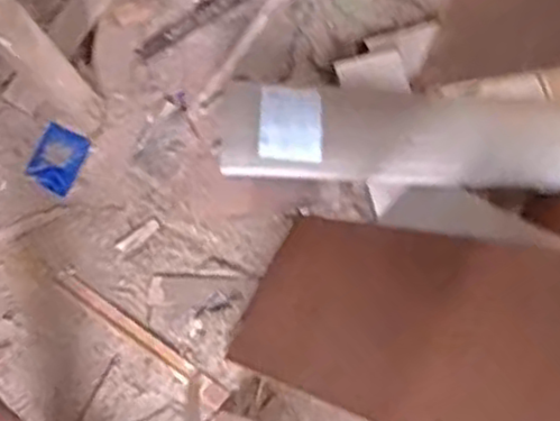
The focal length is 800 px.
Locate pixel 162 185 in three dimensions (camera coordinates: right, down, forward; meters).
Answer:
(-0.211, -0.044, 1.431)

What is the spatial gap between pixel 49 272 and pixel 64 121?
272 millimetres

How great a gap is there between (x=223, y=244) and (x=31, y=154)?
0.39 metres

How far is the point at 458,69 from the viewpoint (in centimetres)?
135.5

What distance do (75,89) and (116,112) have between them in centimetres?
8.6

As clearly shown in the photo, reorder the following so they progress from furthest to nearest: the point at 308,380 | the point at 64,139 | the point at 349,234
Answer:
1. the point at 64,139
2. the point at 349,234
3. the point at 308,380

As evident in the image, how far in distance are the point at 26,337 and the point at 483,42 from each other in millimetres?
949

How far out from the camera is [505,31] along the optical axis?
1.32 m

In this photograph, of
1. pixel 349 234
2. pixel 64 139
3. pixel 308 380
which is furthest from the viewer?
pixel 64 139

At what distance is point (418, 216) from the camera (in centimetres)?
138.1

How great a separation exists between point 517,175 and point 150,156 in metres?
0.65

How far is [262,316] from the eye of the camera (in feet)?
4.43

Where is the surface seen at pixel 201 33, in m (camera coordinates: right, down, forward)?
(-0.146, -0.329, 1.481)

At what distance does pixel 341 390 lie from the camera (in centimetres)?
111.9

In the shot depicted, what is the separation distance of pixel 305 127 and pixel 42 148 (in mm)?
490

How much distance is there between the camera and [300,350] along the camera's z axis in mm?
1232

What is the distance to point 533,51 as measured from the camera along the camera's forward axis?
1237mm

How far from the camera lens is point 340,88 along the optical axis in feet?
4.72

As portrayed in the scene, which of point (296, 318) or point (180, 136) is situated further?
point (180, 136)

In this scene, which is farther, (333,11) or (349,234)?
(333,11)

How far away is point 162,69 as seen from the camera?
146.9 centimetres

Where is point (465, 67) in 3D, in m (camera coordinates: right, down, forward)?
(0.314, -0.241, 1.341)

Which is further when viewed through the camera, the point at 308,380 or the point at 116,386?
the point at 116,386
